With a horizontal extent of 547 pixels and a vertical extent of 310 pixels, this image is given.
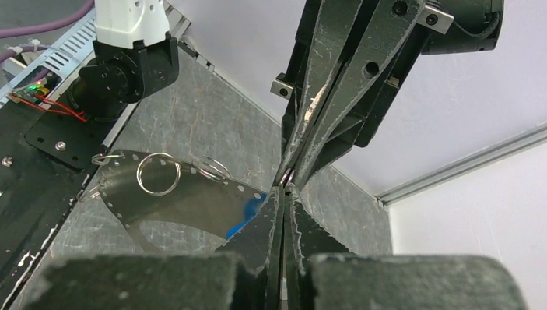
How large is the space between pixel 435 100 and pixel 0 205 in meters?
0.77

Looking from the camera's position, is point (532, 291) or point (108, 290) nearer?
point (108, 290)

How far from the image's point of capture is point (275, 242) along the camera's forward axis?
0.282ft

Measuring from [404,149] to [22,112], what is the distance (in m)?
0.79

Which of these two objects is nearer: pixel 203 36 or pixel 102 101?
pixel 102 101

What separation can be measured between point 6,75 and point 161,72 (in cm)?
18.4

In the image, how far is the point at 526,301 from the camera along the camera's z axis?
0.62 m

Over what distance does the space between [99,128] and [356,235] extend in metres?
0.58

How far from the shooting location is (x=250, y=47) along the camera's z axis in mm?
721

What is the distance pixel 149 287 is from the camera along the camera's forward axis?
0.03 m

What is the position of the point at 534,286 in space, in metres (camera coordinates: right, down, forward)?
(0.508, 0.255, 0.626)

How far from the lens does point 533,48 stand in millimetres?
626

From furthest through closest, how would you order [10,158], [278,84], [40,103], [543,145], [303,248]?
[543,145], [40,103], [10,158], [278,84], [303,248]

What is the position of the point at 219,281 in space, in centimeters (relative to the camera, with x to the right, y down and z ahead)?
(-0.5, 1.2, 3.3)

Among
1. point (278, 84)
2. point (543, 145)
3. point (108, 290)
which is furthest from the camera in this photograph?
point (543, 145)

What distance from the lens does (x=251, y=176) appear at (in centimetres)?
62.1

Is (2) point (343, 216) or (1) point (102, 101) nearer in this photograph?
(1) point (102, 101)

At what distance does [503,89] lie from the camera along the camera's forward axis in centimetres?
69.8

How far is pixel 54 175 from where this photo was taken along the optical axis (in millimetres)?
392

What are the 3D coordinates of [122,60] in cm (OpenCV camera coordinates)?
(-16.0, -10.1, 36.4)

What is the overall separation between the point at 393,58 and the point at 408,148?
2.422 feet

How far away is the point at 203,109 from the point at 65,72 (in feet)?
0.72

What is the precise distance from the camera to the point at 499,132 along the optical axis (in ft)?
2.56
